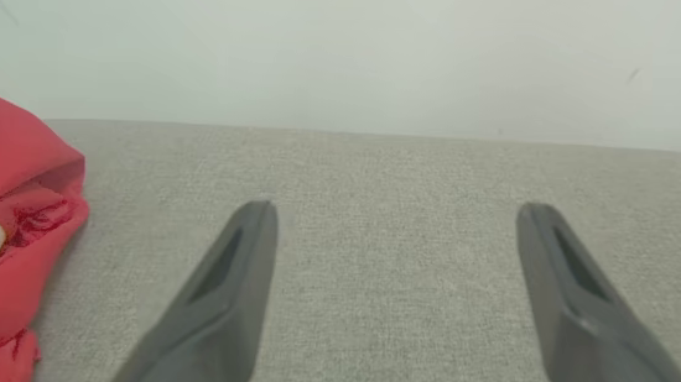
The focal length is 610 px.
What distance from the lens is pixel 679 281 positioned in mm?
272

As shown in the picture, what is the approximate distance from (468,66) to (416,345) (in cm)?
38.8

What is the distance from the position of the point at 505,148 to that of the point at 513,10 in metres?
0.200

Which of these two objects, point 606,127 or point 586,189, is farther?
point 606,127

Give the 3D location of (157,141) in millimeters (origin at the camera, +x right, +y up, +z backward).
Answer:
(-117, 32, -392)

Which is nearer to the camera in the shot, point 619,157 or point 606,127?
point 619,157

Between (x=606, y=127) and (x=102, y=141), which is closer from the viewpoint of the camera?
(x=102, y=141)

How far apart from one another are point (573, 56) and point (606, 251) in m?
0.324

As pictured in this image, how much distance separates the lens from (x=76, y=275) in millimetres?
271

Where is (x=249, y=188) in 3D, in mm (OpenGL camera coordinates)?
(-51, 2, -337)

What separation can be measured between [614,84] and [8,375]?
55.3 centimetres

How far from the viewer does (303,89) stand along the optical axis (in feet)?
1.906

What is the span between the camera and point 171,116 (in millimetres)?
599

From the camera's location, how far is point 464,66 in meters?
0.565

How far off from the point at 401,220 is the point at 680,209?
165 mm

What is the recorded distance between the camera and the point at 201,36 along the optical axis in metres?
0.559

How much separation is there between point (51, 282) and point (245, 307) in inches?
8.48

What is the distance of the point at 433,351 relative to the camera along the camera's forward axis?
0.231 meters

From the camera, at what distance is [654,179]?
1.197 feet

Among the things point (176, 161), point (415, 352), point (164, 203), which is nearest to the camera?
point (415, 352)

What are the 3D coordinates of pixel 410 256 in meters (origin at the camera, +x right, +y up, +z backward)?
(0.033, -0.031, -0.282)

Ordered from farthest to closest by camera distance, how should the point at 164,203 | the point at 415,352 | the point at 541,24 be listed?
the point at 541,24 → the point at 164,203 → the point at 415,352

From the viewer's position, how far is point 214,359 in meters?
0.080
